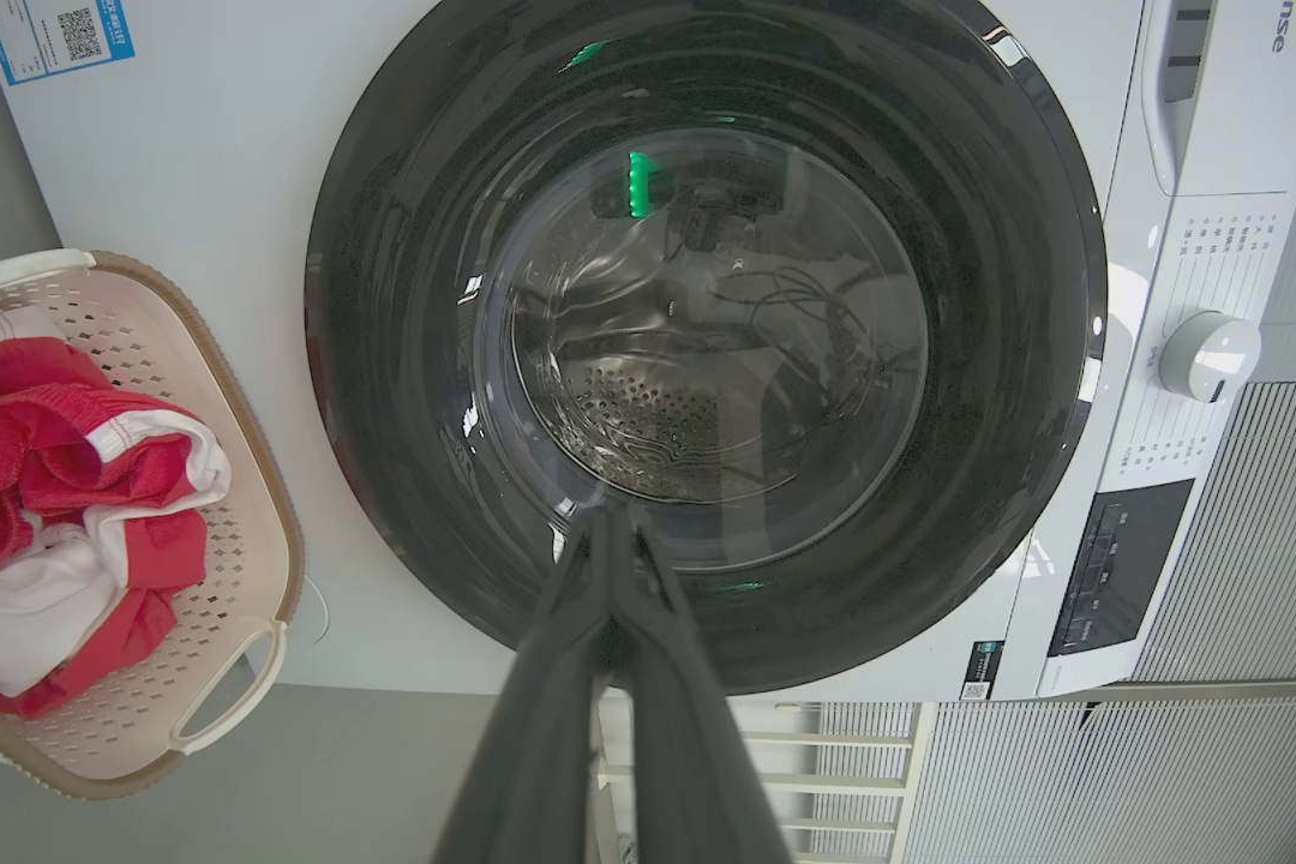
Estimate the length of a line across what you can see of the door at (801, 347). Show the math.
True size ≈ 42.9 cm
Edges: (307, 347), (1102, 347)
Size in pixels = 1102 - 307 = 795 px
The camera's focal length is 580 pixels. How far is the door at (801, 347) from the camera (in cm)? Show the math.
Distance = focal length × true size / size in pixels = 580 × 42.9 / 795 = 31.3 cm
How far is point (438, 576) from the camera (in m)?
0.40
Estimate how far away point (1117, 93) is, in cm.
27.0
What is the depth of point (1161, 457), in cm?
35.1
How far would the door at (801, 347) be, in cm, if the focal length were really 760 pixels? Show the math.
Distance = focal length × true size / size in pixels = 760 × 42.9 / 795 = 41.0 cm
